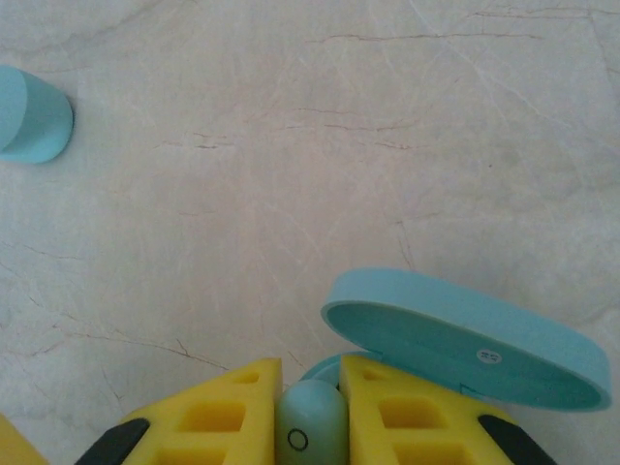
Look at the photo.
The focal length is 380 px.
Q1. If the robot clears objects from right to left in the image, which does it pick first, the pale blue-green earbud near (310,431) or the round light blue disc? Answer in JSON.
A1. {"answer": "the pale blue-green earbud"}

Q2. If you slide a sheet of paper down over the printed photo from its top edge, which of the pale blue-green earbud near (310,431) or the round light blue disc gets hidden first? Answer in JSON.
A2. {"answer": "the round light blue disc"}

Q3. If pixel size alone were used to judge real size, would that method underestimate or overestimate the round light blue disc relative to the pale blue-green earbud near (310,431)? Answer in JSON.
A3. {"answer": "underestimate"}

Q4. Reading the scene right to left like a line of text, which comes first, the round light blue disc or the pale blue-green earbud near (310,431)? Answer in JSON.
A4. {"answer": "the pale blue-green earbud"}

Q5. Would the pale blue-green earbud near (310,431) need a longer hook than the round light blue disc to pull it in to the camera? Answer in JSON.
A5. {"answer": "no"}

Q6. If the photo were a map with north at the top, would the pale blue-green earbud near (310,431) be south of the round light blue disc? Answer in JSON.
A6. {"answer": "yes"}

